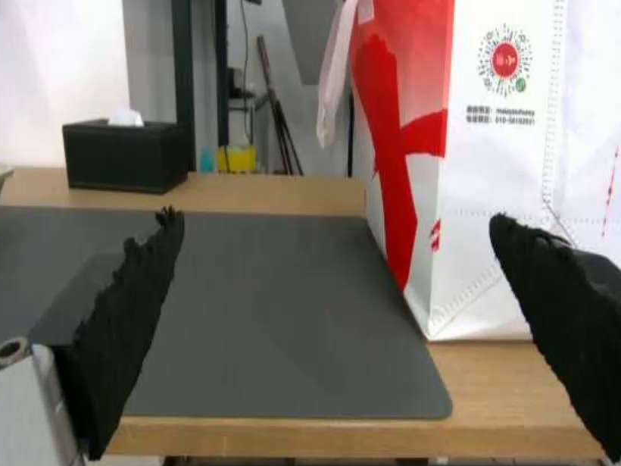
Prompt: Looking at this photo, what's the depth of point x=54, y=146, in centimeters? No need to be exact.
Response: roughly 87cm

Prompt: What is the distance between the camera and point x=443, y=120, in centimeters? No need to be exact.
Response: roughly 32cm

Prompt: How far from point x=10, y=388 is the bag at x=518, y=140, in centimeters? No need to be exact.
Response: roughly 36cm

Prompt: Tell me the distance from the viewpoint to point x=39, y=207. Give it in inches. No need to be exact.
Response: roughly 24in

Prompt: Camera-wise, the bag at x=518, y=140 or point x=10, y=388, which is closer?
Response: point x=10, y=388

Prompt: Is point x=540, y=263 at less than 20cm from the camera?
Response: yes

